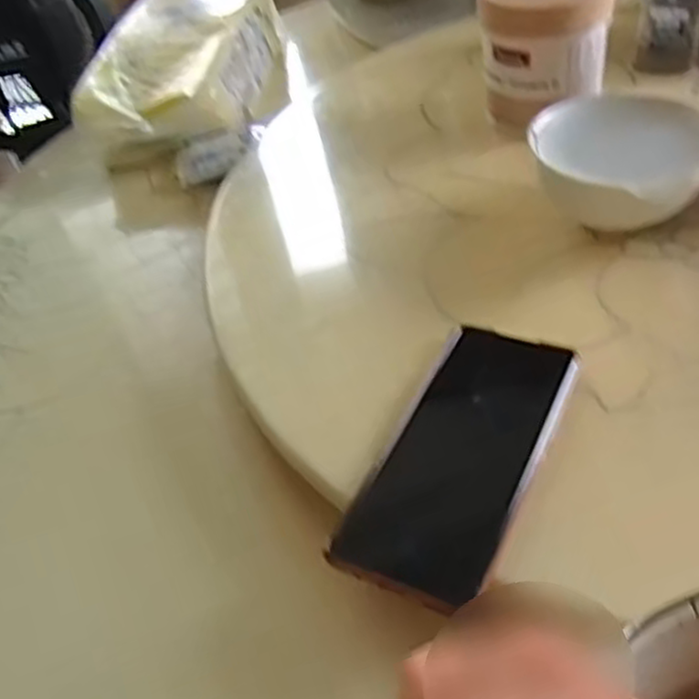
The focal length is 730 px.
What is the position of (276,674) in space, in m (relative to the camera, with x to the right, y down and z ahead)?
(-0.040, 0.178, 0.401)

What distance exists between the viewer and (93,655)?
1.298ft

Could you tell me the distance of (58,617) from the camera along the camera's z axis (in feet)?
1.347

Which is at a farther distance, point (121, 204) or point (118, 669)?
point (121, 204)

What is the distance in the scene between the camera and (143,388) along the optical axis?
503 millimetres

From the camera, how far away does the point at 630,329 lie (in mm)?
412

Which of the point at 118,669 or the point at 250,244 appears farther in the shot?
the point at 250,244

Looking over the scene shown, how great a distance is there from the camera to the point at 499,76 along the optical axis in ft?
1.781

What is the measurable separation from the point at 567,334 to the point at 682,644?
19.4cm

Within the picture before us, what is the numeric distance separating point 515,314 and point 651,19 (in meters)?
0.311

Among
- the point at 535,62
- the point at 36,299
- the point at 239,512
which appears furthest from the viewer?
the point at 36,299

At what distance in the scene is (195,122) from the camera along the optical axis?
2.130 feet

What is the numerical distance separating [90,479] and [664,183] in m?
0.393

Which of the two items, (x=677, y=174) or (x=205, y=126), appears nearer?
(x=677, y=174)

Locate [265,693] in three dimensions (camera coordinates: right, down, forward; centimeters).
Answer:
(-4.5, 18.5, 39.6)

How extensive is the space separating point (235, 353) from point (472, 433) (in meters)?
0.162

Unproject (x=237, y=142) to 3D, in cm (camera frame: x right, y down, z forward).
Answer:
(-10.1, -18.6, 66.2)

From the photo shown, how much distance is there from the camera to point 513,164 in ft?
1.765

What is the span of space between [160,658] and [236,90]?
0.491 metres

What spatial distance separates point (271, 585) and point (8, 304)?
32.2 centimetres

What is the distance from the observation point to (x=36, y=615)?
410 mm

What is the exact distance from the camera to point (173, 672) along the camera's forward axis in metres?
0.394

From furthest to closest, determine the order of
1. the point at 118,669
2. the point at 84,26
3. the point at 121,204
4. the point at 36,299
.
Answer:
the point at 84,26, the point at 121,204, the point at 36,299, the point at 118,669
